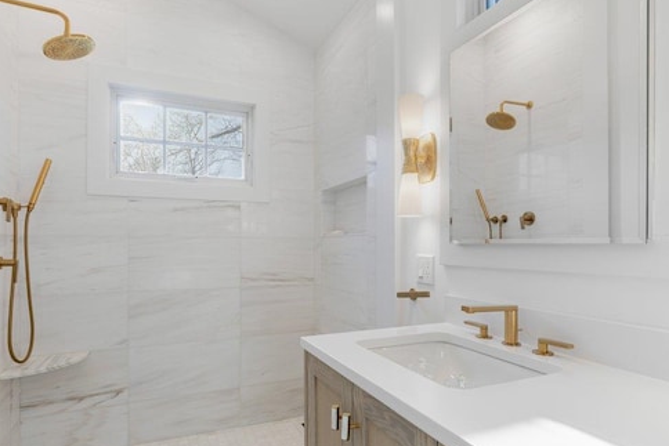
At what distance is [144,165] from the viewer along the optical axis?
2.33 metres

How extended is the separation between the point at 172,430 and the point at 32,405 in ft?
2.31

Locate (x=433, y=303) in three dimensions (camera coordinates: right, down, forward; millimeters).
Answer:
(384, 315, 1522)

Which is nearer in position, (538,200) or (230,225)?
(538,200)

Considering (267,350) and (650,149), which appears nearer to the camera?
(650,149)

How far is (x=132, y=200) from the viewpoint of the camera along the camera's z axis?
2197 mm

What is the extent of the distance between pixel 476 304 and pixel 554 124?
0.58 meters

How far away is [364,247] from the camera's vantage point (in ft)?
6.71

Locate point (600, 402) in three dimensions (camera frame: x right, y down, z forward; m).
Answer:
(0.47, 0.32, 0.69)

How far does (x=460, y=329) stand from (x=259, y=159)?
1.66 m

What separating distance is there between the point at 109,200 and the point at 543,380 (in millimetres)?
2185

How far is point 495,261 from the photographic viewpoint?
125 cm

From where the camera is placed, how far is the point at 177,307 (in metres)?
2.26

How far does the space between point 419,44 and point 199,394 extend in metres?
2.17

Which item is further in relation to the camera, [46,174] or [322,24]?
[322,24]

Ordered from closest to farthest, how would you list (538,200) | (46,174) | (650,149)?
(650,149), (538,200), (46,174)

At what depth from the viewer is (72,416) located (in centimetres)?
200

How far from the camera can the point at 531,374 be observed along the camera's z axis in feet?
3.08

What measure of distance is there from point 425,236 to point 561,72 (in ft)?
2.40

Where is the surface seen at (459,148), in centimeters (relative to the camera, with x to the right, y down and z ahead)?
(44, -26, 141)

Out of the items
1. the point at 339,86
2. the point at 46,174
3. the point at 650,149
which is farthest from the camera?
the point at 339,86

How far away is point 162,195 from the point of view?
226 centimetres

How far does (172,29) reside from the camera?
234 centimetres
